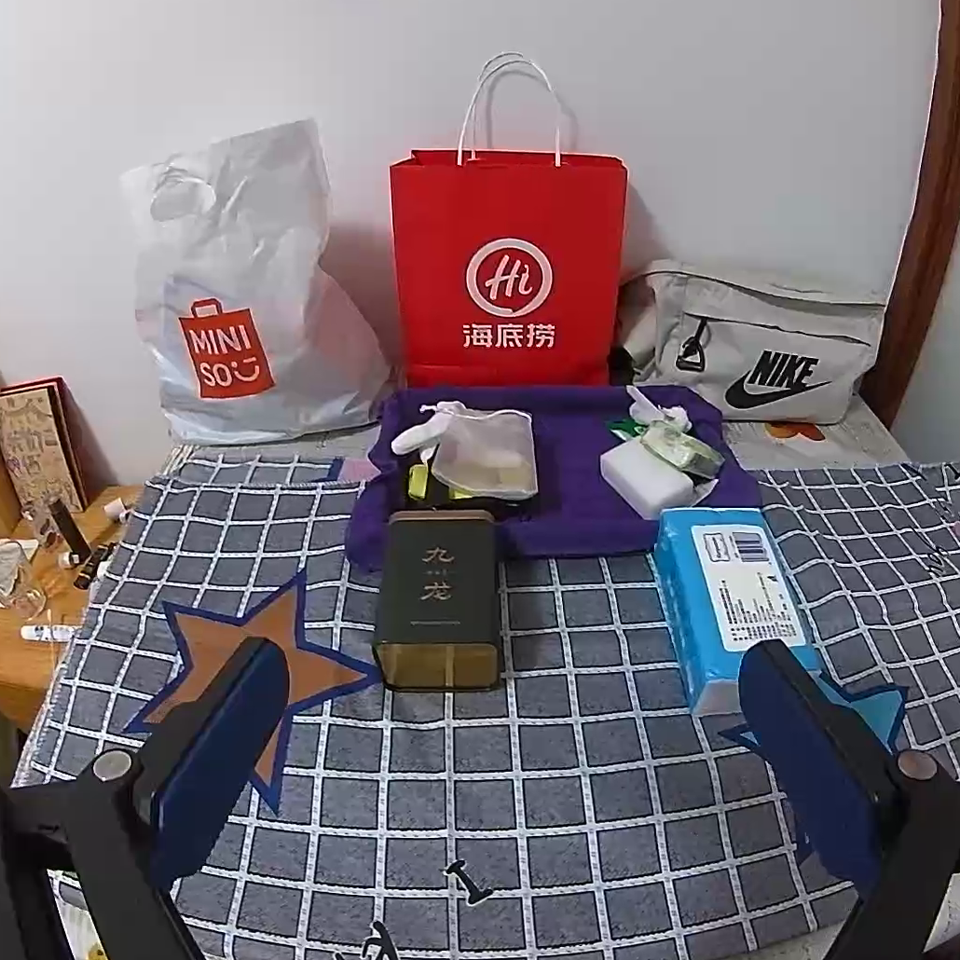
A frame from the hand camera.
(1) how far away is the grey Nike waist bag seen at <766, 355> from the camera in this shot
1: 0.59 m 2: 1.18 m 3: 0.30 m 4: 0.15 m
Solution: 1
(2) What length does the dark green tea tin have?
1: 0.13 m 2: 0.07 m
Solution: 1
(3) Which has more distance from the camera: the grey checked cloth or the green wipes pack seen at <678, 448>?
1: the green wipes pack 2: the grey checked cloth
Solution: 1
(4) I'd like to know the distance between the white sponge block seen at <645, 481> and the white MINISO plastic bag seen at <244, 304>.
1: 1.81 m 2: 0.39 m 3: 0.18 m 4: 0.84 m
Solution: 2
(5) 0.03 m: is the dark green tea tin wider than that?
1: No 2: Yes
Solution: 2
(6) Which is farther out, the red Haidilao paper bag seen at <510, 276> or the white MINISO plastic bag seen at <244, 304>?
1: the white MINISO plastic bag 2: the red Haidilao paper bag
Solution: 2
